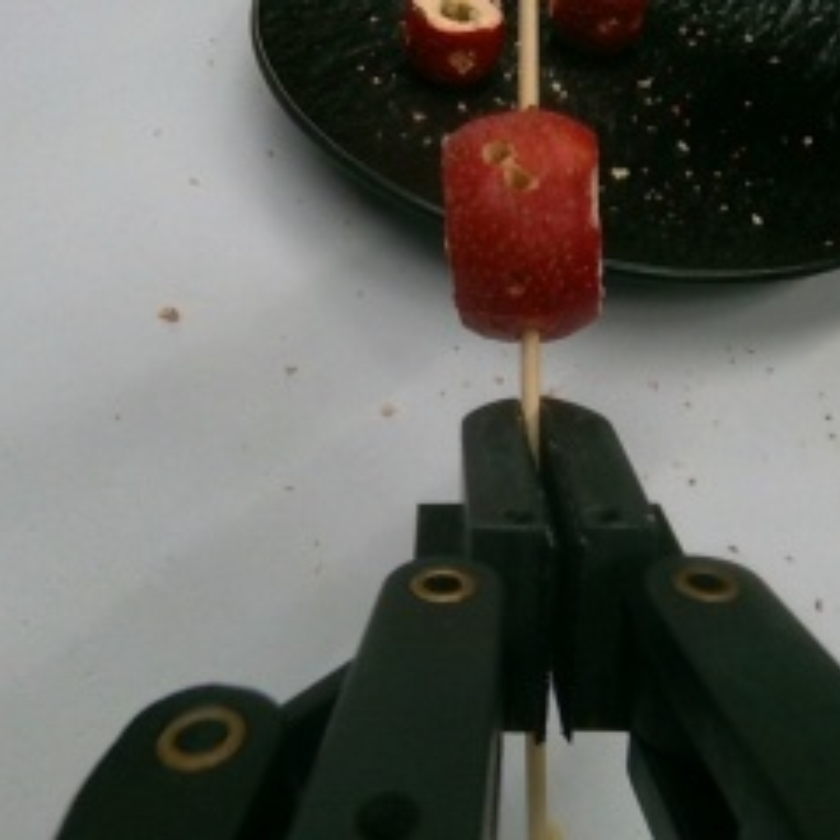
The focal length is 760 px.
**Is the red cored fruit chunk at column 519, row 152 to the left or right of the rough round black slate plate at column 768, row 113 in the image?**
Left.

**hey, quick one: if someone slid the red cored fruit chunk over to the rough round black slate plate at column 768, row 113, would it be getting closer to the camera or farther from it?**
Farther.

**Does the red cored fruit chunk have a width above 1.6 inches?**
Nope.

